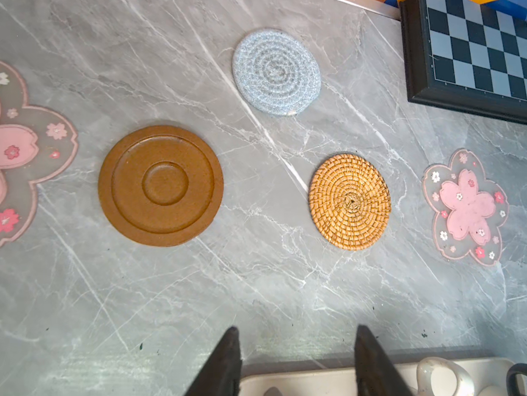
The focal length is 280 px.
From the wrist cam's point of view, where is the grey-blue knitted round @ (275, 69) relative to the gripper's aim, horizontally and vertically in mm? The in-plane displacement between the gripper axis and the grey-blue knitted round @ (275, 69) amounts to 22 millimeters to the left and 46 millimeters up.
Robot self-check: advance 600 millimeters in gripper direction; still short of the grey-blue knitted round @ (275, 69)? No.
